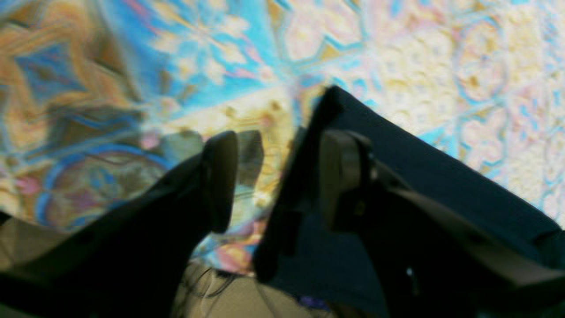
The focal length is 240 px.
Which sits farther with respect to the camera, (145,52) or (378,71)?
(378,71)

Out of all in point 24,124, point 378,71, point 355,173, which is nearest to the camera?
point 355,173

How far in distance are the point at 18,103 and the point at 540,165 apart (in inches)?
21.31

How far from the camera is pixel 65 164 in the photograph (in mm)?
142

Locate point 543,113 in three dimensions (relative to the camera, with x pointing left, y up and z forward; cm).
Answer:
(-33.5, 6.3, 30.7)

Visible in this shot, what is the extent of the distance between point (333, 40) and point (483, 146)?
0.23m

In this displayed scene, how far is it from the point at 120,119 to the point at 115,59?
35mm

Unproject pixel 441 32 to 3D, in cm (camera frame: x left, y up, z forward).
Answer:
(-14.4, 12.0, 22.1)

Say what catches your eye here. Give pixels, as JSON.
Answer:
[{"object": "T-shirt", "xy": [441, 185]}]

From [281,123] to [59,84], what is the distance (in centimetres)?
13.5

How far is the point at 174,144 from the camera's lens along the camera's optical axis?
15.8 centimetres

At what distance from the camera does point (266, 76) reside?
17.0 cm

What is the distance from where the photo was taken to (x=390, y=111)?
0.22 m

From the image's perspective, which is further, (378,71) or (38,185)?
(378,71)

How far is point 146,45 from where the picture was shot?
0.475 feet

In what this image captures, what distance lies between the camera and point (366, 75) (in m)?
0.20

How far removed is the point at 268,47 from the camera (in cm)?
16.7

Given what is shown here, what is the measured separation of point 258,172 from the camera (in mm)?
183
